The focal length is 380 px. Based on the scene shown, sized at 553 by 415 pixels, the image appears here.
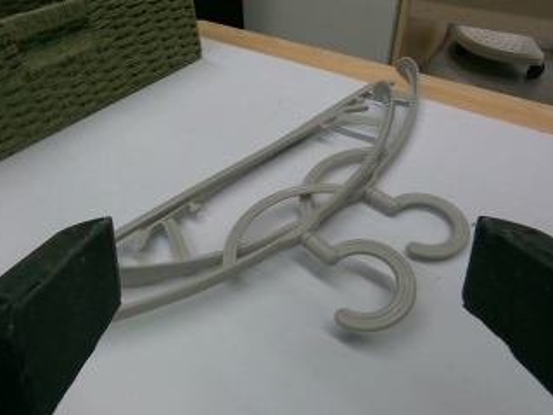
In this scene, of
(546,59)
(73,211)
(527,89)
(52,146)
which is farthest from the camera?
(546,59)

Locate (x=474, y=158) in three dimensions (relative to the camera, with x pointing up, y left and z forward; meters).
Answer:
(0.045, -0.180, 0.351)

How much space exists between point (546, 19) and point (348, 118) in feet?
3.839

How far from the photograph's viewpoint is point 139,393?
0.215 m

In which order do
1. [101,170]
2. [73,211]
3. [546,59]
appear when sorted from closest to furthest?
[73,211], [101,170], [546,59]

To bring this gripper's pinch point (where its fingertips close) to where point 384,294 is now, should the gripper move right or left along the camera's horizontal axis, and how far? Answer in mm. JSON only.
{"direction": "right", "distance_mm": 69}

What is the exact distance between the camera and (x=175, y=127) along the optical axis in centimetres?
41.2

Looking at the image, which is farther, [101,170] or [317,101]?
[317,101]

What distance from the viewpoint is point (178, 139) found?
0.395m

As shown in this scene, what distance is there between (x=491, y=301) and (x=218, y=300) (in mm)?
196

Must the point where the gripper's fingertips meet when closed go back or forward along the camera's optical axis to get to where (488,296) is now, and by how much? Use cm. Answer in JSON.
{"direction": "back", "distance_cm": 2.4}

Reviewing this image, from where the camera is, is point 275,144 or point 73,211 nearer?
point 73,211

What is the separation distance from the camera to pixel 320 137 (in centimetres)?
38.5

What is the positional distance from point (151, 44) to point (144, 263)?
314mm

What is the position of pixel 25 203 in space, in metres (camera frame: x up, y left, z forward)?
(0.004, 0.233, 0.334)

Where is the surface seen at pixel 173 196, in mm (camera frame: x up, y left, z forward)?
(10, 93, 333)

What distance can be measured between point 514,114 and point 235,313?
372 millimetres

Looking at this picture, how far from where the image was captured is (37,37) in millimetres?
364

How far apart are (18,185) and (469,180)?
41.9cm

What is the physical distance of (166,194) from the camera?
0.335m

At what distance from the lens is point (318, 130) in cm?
38.9

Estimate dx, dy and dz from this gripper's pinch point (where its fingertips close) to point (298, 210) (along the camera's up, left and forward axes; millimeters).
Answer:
(4, -15, 203)

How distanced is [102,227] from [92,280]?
0.012 meters

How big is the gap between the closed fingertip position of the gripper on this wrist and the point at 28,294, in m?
0.070

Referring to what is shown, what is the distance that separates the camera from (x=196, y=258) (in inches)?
10.49

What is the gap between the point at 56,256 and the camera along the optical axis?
6.8 cm

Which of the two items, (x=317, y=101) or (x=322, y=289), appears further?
(x=317, y=101)
